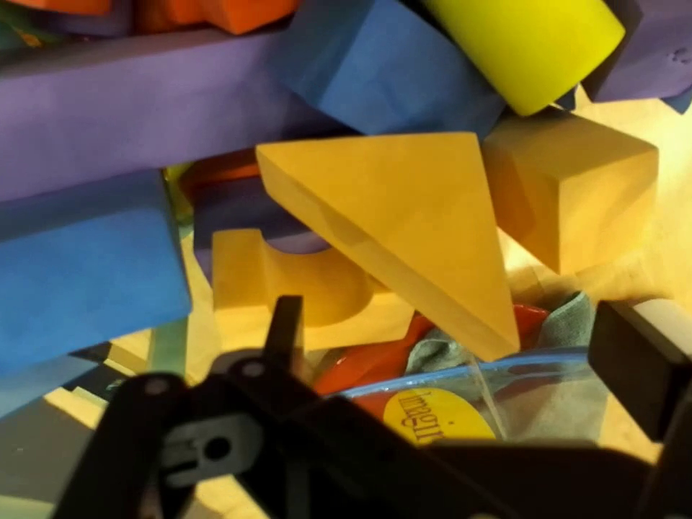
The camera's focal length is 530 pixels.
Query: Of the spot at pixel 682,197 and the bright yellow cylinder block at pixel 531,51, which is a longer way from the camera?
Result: The spot at pixel 682,197
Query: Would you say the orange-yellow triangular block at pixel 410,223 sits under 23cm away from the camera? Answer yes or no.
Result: Yes
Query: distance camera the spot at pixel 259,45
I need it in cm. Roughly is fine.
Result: About 18cm
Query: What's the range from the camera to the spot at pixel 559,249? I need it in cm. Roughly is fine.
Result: About 17cm
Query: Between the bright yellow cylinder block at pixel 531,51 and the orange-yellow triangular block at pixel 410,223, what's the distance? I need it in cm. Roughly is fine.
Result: About 6cm
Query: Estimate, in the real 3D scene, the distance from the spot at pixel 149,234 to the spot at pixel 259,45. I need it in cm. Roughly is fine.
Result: About 8cm
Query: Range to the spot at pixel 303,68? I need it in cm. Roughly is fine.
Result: About 17cm
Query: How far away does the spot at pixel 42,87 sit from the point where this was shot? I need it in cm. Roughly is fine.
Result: About 16cm
